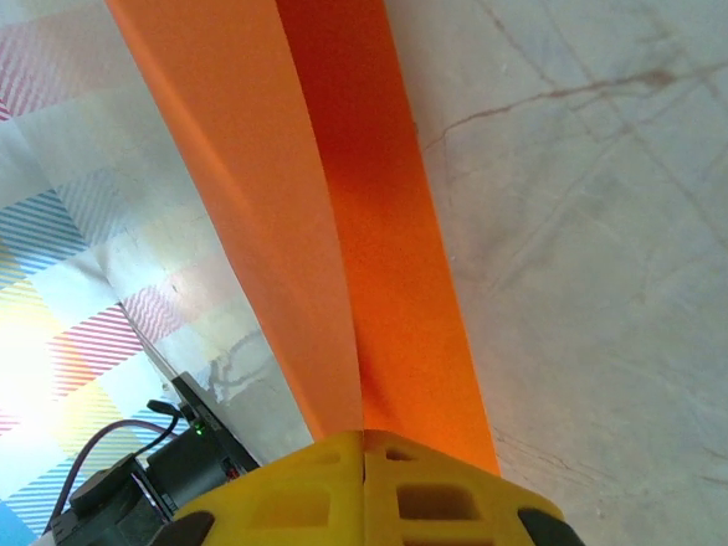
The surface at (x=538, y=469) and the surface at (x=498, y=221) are 5.0 centimeters apart.
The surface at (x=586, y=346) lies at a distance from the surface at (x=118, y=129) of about 19.3 centimeters.
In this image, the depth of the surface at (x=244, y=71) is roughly 9.1 centimeters.
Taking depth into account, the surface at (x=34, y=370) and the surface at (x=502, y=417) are 71.7 centimeters apart.
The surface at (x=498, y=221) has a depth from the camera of 6.5 centimeters.
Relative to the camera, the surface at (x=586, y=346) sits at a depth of 6.5 centimeters.
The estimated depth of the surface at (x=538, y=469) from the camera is 8.8 centimeters.
